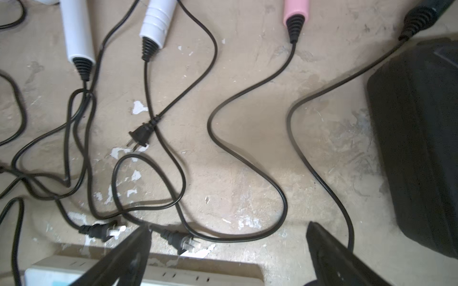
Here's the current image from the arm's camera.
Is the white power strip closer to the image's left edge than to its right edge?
yes
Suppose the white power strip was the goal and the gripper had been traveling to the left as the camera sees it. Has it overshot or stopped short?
stopped short
